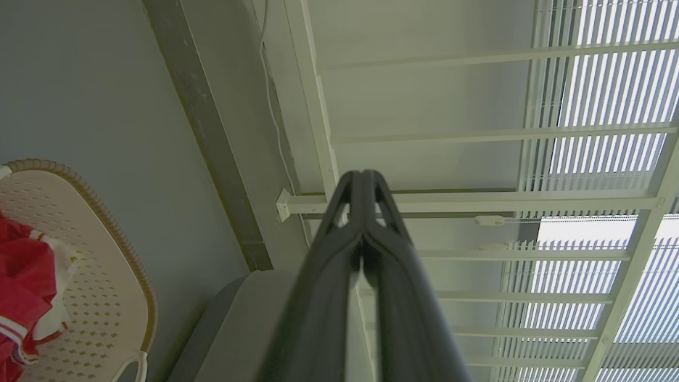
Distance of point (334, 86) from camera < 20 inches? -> No
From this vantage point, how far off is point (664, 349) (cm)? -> The depth is 131.9 centimetres.
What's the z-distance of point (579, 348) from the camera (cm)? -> That's 124.7 centimetres.
